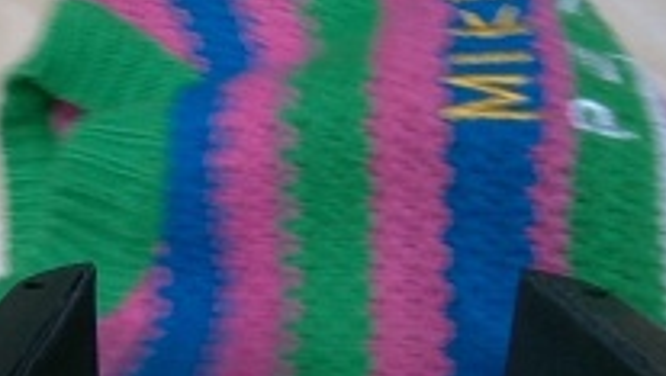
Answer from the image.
The image puts the striped knit hat seen at (390, 245) at a depth of 128 mm.
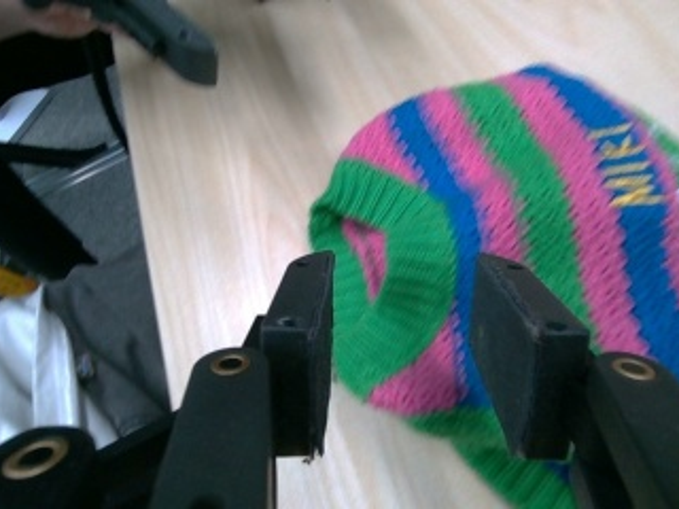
The image puts pixel (143, 268) at a depth of 365 mm.
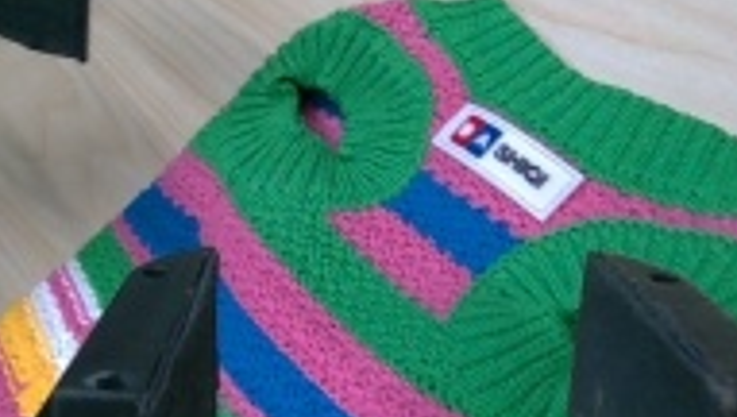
The image puts the sweater seen at (407, 368) at a depth of 173 mm.
